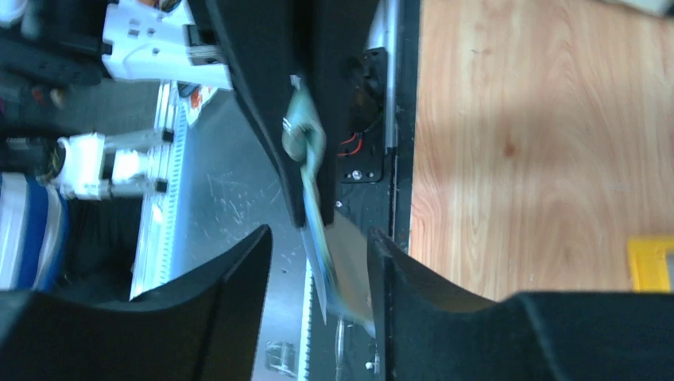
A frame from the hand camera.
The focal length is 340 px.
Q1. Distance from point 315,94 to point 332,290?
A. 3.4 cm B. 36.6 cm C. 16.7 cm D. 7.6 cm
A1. D

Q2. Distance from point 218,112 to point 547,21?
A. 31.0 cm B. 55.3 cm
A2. B

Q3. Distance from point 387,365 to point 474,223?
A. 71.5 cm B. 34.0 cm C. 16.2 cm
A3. B

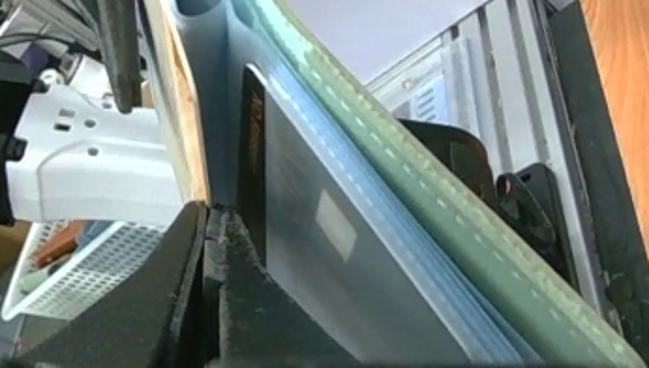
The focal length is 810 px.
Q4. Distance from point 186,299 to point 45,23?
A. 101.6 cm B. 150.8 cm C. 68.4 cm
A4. C

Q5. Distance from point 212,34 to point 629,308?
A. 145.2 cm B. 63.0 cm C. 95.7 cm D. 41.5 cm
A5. D

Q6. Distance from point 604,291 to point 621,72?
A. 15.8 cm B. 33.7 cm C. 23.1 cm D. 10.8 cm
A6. A

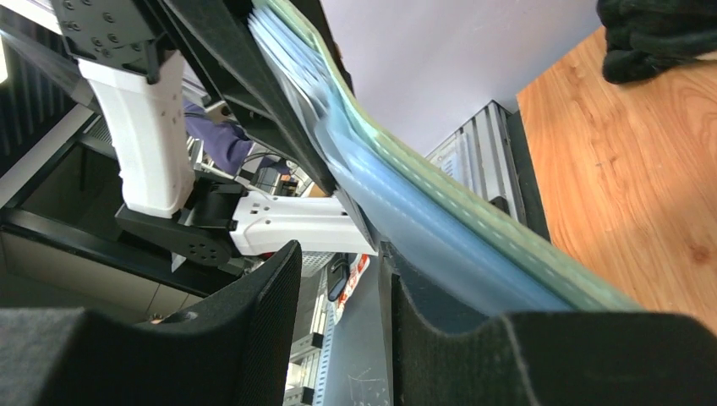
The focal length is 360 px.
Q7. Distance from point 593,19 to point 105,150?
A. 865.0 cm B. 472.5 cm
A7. B

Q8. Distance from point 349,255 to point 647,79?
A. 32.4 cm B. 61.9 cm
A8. B

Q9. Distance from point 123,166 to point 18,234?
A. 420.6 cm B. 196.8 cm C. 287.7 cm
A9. A

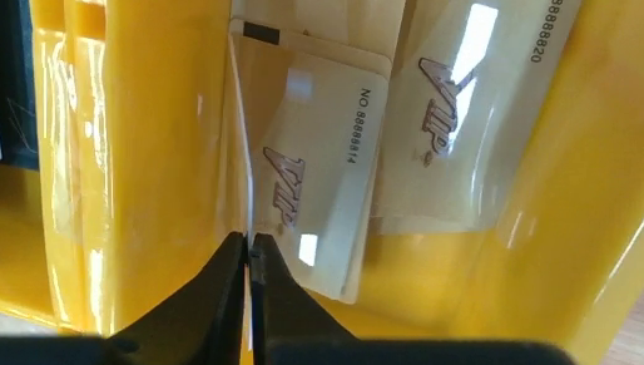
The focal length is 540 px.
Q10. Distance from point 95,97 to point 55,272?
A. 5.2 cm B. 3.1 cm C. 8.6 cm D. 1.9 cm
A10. A

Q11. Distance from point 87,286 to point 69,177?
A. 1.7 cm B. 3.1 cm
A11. B

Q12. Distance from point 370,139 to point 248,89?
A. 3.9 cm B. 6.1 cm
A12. A

